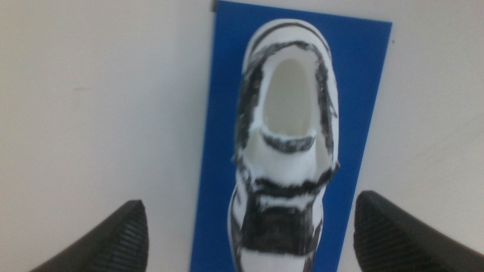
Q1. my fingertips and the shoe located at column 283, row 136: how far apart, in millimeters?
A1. About 40 mm from the shoe located at column 283, row 136.

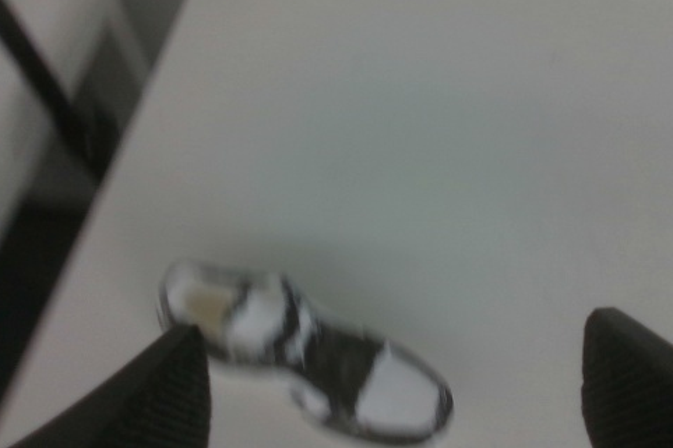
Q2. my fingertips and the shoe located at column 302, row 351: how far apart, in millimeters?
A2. About 186 mm from the shoe located at column 302, row 351.

